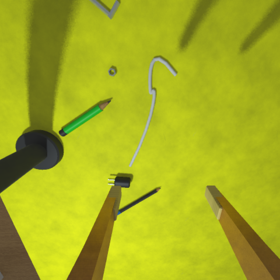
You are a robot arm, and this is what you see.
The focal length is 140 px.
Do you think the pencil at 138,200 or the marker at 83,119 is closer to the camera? The marker is nearer the lens.
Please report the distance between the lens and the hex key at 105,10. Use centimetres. I'd say 24.1 cm.
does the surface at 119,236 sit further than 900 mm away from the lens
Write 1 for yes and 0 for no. 0
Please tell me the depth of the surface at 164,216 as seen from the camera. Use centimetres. 40.2 cm.
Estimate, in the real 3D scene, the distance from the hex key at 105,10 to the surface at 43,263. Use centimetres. My estimate is 70.7 cm.
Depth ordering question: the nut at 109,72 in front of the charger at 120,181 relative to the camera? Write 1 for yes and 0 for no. 1
